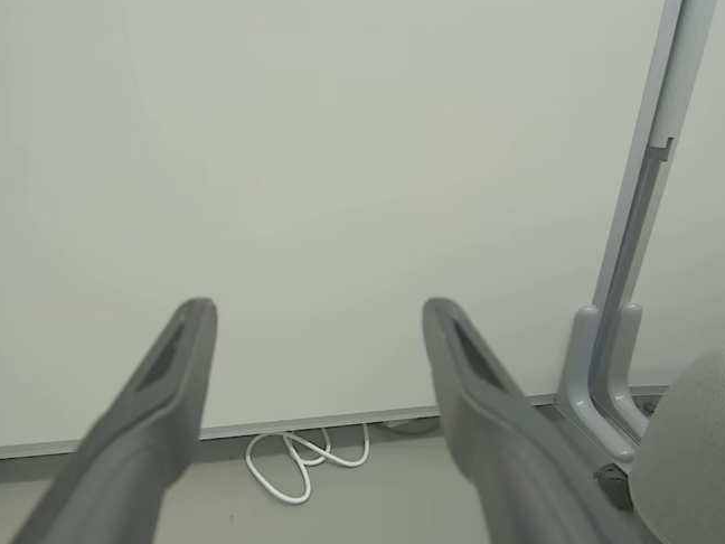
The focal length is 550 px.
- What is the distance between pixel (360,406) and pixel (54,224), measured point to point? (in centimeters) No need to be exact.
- 50 centimeters
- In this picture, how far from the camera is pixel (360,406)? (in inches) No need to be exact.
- 33 inches
